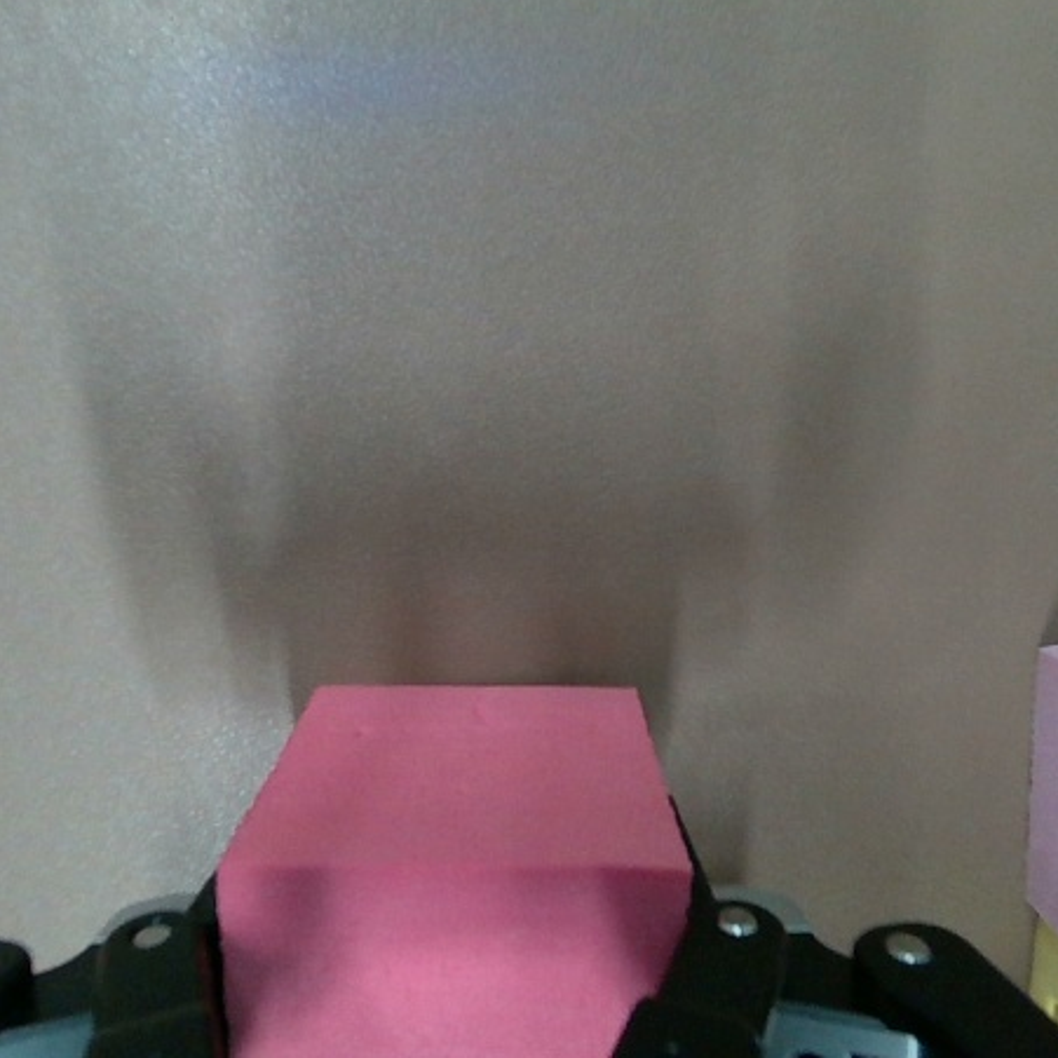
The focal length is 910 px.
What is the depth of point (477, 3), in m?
0.147
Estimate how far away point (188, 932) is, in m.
0.112
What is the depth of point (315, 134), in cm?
14.8
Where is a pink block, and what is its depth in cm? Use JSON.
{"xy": [453, 880], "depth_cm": 11.0}
